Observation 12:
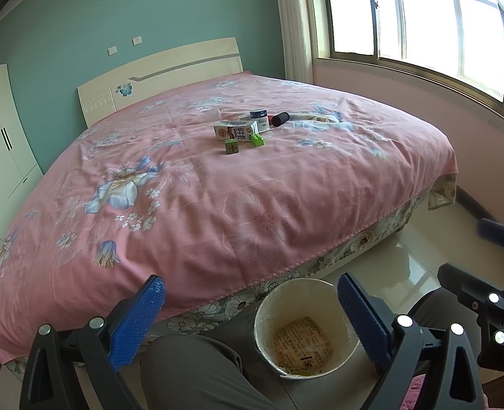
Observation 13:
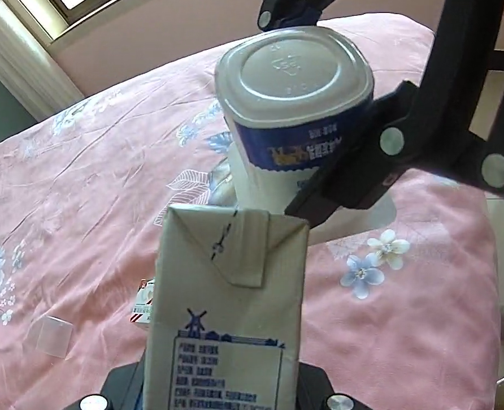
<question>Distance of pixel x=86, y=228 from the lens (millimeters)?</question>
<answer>569 millimeters or so.</answer>
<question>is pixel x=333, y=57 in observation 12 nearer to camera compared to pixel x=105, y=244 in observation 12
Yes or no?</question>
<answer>No</answer>
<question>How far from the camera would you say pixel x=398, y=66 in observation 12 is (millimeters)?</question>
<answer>That's 1172 millimeters.</answer>
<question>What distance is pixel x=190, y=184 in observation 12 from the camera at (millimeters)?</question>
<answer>About 410 millimeters from the camera.</answer>
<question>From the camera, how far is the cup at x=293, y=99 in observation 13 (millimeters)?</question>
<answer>87 millimeters.</answer>
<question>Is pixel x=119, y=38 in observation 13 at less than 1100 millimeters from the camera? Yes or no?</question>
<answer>No</answer>
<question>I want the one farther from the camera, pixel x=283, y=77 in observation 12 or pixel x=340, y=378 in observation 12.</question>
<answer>Pixel x=283, y=77 in observation 12 is further away.</answer>
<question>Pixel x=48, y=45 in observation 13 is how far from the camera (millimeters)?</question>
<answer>Close to 1539 millimeters.</answer>
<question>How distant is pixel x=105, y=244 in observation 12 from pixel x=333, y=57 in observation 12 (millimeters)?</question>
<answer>The distance is about 2446 millimeters.</answer>
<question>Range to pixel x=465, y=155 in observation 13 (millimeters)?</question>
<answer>Depth: 69 millimeters.</answer>
